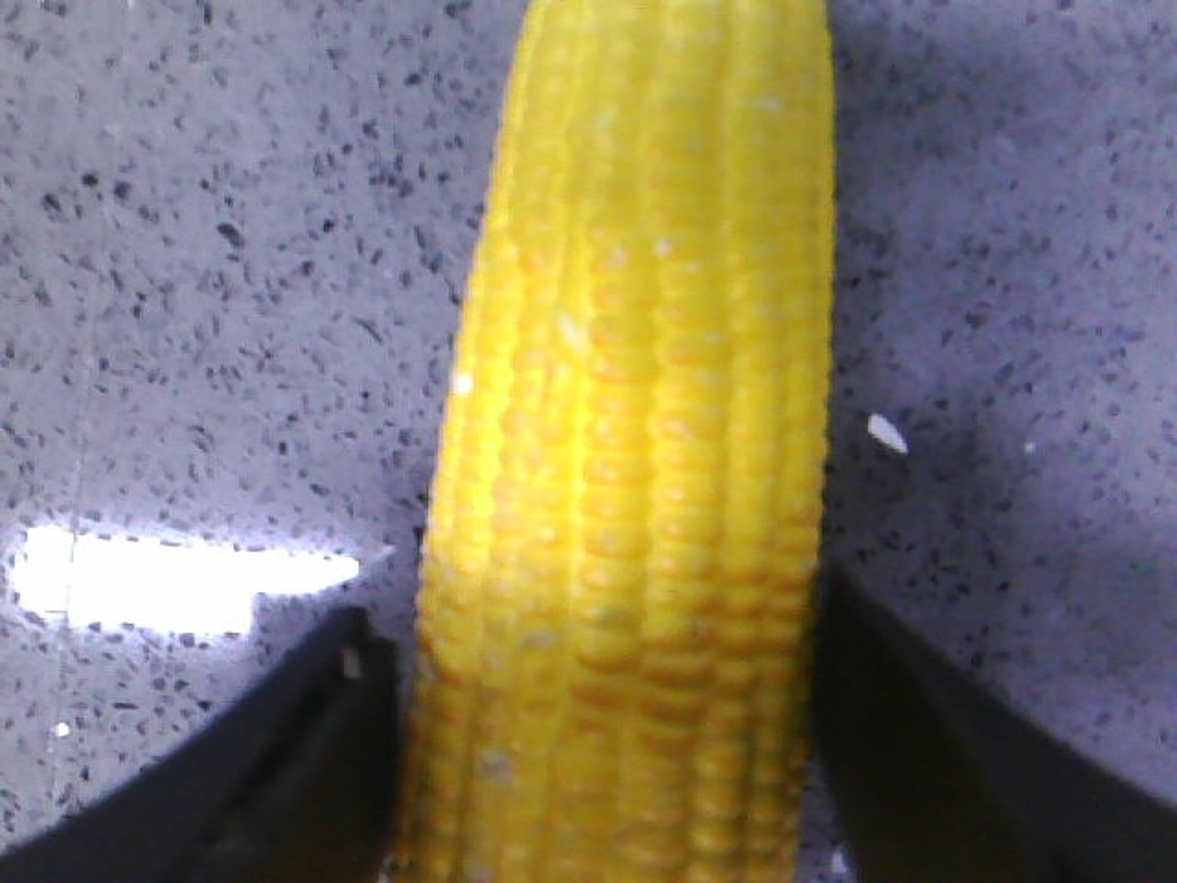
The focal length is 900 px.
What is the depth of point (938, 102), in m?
0.15
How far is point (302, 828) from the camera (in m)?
0.08
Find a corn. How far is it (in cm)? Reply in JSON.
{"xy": [607, 727], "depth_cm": 10.1}
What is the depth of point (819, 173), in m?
0.12
